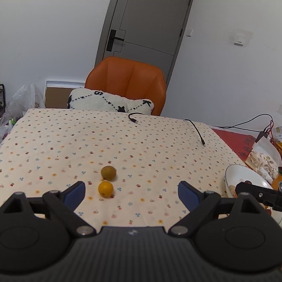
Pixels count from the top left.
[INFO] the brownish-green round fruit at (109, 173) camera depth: 27.5 cm
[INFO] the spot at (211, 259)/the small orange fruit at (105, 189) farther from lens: the small orange fruit at (105, 189)
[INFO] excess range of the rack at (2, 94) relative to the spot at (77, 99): 39.3 cm
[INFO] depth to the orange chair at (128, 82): 94.1 cm
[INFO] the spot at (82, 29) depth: 122.8 cm
